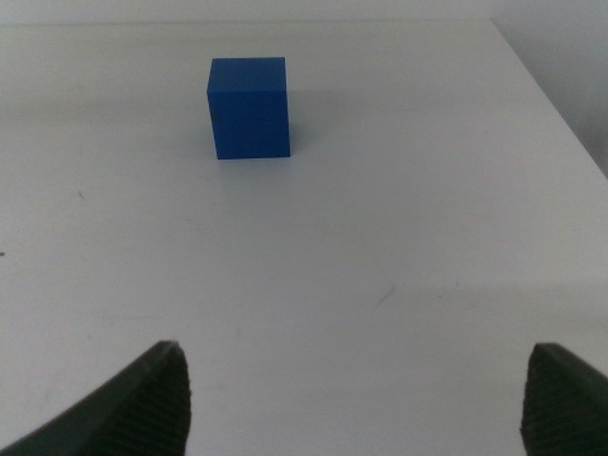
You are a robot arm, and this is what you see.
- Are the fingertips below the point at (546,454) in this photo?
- no
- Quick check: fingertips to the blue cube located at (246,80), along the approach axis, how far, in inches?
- 11.3 inches
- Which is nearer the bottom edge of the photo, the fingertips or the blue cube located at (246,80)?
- the fingertips
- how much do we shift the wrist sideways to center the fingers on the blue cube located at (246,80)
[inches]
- left by 2.4 inches
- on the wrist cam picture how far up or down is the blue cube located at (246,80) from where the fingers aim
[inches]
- up by 1.4 inches
